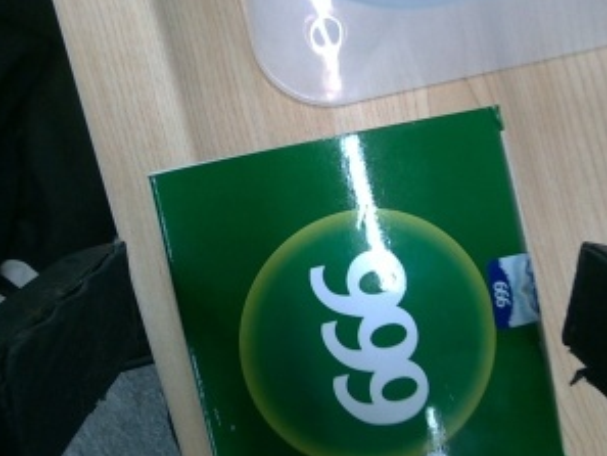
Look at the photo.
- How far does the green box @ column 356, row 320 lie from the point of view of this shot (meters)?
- 0.092 meters
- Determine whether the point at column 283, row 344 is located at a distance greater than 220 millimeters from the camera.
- nope
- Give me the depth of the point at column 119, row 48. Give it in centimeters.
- 16.2 centimeters
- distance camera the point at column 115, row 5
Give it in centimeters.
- 16.2 centimeters
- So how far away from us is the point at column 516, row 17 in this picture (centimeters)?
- 16.8 centimeters
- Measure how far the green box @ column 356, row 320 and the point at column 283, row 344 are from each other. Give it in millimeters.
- 16 millimeters
